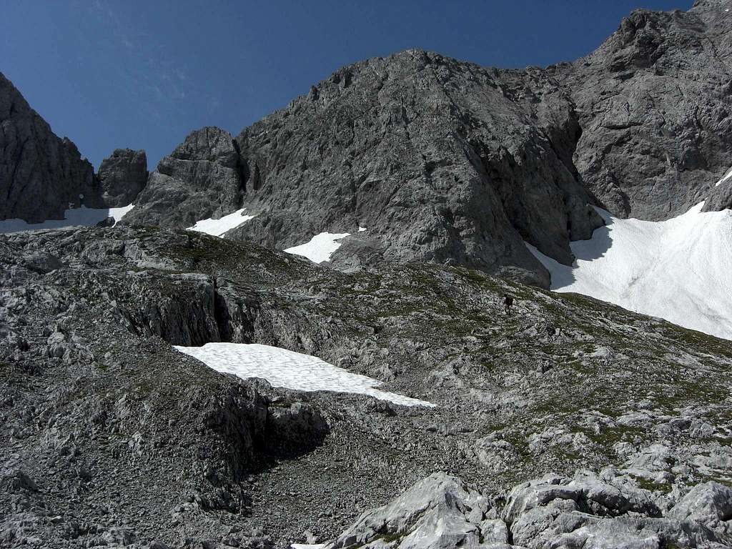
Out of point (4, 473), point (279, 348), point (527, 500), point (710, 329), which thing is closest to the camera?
point (527, 500)

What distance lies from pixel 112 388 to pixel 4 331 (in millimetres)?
8602

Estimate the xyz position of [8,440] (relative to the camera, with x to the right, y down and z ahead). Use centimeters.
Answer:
(-1244, 579, 2209)

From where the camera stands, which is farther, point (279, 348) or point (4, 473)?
point (279, 348)

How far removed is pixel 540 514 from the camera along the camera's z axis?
47.3ft

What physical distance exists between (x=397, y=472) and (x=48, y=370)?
16042 mm

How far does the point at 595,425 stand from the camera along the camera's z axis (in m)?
25.1

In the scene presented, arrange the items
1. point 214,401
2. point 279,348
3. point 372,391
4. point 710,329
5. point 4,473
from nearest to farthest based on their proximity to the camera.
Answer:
point 4,473
point 214,401
point 372,391
point 279,348
point 710,329

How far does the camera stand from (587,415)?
26.2 meters

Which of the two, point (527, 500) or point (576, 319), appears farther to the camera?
point (576, 319)

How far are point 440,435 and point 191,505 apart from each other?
1133 cm

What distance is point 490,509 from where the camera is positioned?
15961 mm

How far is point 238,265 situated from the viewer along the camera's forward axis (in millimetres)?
50969

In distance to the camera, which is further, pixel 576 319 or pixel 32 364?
pixel 576 319

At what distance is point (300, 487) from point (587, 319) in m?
29.8

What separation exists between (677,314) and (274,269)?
174ft

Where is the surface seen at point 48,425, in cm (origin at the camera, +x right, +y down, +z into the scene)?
(-1155, 549, 2305)

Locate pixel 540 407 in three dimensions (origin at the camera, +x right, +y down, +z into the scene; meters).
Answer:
(7.86, 5.98, 28.62)

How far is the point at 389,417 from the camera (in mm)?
28688

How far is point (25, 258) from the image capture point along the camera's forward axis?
39.6 metres

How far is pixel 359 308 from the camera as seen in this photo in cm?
4347

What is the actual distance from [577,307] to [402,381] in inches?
835

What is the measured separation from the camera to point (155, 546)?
51.4 feet
